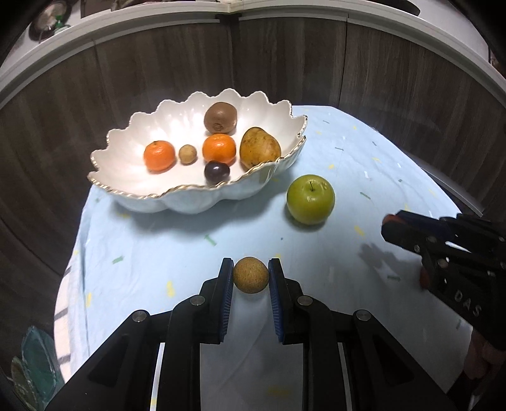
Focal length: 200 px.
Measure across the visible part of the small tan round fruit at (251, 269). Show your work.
Actual size ≈ 2.3 cm
Edge pixels: (251, 256), (251, 294)
Size in the image = 294 − 256 = 38 px
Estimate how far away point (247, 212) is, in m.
0.204
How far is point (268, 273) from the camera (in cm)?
11.5
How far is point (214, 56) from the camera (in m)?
0.460
